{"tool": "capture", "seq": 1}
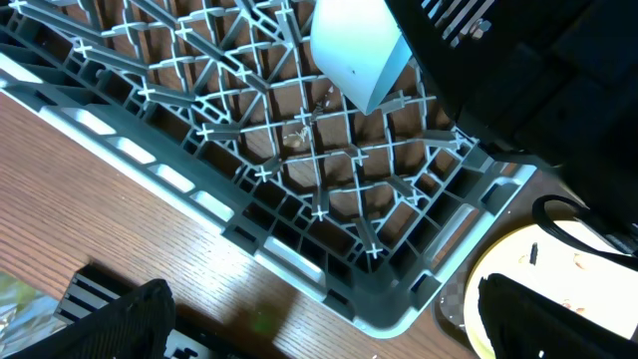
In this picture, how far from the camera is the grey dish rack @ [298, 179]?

0.339 m.

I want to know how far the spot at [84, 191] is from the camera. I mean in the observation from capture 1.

0.347 m.

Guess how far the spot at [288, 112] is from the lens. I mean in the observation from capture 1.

0.327 m.

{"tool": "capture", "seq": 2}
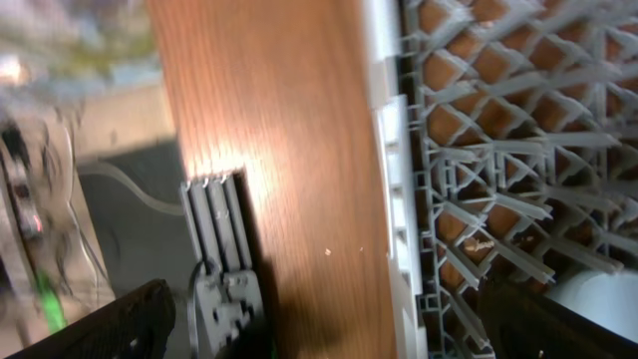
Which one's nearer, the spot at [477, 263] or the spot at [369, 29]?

The spot at [369, 29].

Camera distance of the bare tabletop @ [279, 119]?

0.352 m.

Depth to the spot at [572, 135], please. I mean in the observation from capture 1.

0.098 m.

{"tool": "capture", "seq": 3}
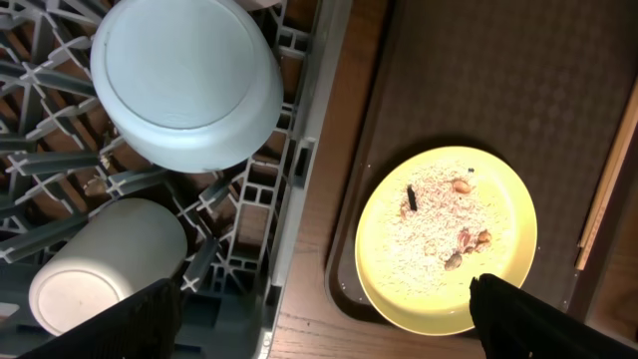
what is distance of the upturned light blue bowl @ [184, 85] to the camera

0.178 m.

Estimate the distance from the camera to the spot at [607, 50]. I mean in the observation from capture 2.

0.305 m.

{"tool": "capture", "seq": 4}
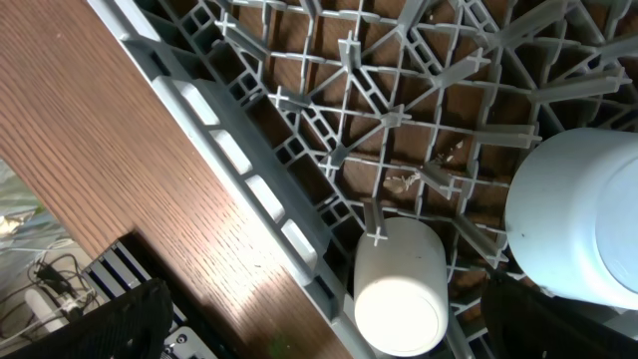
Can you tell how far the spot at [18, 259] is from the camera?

1.188 m.

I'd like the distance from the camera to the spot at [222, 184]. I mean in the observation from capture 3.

0.276 m.

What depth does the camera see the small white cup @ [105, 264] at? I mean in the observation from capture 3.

0.186 m.

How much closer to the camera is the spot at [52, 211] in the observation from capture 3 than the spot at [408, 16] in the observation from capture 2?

0.049 m.

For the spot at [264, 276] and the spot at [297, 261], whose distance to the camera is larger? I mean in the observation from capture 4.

The spot at [264, 276].

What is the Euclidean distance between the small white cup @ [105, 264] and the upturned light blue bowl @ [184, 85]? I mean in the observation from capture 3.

0.114 m.

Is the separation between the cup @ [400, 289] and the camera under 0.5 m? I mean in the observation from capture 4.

Yes.

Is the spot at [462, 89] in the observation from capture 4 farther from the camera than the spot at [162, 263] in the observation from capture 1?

No.

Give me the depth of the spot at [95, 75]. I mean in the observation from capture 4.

0.310 m.

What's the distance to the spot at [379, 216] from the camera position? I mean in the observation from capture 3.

0.310 m.

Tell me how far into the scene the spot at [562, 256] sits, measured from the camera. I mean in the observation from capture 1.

0.344 m.

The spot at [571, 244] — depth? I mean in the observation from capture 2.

0.321 m.

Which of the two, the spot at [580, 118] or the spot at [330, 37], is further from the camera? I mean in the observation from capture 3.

The spot at [580, 118].

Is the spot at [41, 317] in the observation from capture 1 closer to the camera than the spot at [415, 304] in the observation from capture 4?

No.

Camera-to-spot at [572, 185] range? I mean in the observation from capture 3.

0.341 m.

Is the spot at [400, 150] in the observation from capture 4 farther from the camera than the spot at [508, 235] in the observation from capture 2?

No.

